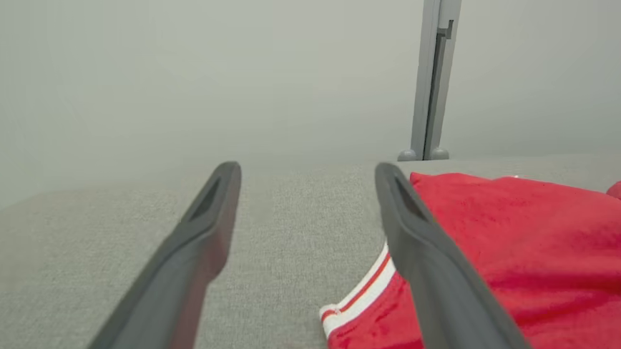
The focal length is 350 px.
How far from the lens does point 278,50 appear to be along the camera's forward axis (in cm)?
62.8

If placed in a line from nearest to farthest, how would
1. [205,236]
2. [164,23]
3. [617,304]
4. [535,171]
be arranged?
[205,236] < [617,304] < [535,171] < [164,23]

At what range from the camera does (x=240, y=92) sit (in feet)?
2.184

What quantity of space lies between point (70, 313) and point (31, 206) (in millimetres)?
234

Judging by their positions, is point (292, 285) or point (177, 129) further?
point (177, 129)

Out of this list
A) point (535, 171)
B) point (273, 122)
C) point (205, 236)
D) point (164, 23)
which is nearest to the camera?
point (205, 236)

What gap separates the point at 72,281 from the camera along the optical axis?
0.288 meters

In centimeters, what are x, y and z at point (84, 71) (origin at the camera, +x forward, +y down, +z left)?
(64.0, -19.3, 42.2)

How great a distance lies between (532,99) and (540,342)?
2.076 ft

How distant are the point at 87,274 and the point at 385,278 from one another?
9.49 inches

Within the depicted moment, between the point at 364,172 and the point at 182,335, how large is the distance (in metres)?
0.371

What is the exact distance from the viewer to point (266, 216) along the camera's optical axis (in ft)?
1.140

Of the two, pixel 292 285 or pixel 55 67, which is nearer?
pixel 292 285

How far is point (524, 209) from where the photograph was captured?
0.277 m

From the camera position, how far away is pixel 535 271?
226 mm

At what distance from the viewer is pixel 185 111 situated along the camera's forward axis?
26.89 inches

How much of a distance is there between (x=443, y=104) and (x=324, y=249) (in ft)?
1.679

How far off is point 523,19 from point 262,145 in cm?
55.0

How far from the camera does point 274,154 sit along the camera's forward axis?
0.733 metres

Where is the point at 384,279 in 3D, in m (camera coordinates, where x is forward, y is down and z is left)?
(0.258, 0.076, -0.054)

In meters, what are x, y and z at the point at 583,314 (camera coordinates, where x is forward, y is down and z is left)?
(0.216, 0.088, -0.171)

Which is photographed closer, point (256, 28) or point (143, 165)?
point (256, 28)

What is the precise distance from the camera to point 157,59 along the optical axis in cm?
63.1
